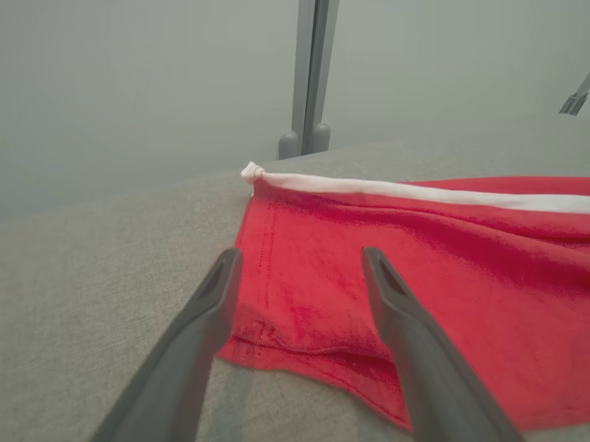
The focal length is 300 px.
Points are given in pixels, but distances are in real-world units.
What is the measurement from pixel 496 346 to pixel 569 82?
1.114 metres

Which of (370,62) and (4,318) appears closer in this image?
(4,318)

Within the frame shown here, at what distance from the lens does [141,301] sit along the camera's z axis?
0.549 ft

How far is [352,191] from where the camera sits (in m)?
0.201

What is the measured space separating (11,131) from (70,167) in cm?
7.8

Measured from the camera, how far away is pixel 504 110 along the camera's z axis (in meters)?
0.804

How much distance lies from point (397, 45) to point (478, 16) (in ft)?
0.636

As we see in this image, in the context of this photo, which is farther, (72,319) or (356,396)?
(72,319)

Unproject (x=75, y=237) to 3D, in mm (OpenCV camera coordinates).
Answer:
(-147, 11, 206)

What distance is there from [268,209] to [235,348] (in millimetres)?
98

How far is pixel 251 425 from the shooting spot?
12.5 cm

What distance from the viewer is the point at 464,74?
65.7 cm

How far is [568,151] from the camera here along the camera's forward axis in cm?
35.1

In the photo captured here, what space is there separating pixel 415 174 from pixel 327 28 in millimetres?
332

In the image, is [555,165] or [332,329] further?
[555,165]

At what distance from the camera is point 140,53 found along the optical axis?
381 mm

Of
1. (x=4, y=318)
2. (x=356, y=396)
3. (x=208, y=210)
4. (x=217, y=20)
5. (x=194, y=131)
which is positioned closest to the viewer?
(x=356, y=396)

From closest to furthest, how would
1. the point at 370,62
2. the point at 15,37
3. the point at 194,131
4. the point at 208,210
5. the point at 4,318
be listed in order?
1. the point at 4,318
2. the point at 208,210
3. the point at 15,37
4. the point at 194,131
5. the point at 370,62

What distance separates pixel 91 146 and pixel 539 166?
564mm

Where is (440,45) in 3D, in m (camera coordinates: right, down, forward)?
(0.289, -0.350, 0.579)

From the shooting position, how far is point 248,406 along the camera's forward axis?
0.131m

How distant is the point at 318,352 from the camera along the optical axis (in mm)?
136

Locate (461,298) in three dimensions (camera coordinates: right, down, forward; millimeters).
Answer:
(88, 41, 157)
